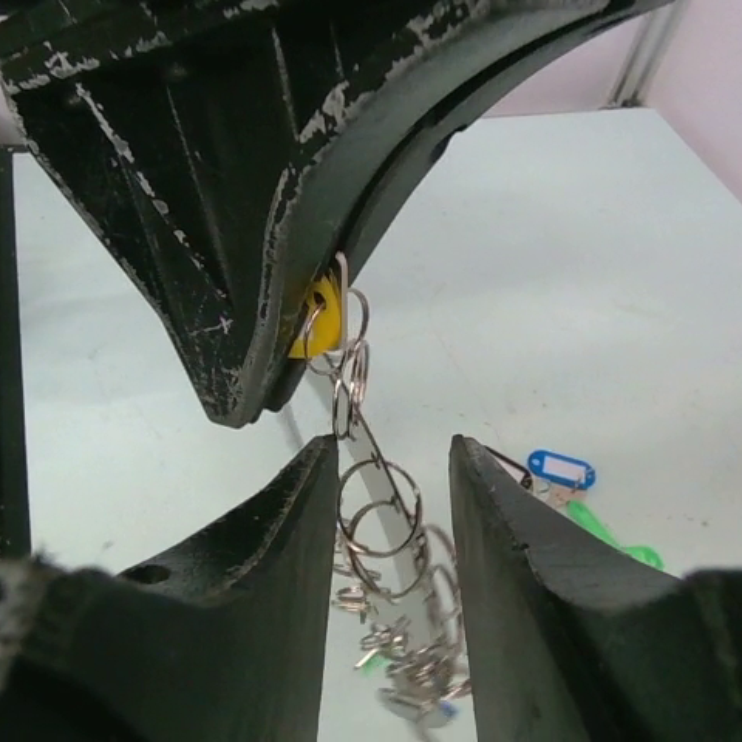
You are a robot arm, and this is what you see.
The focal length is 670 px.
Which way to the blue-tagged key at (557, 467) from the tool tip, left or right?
Right
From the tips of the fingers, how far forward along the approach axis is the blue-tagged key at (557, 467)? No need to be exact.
17 centimetres
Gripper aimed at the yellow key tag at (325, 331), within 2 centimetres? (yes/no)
No
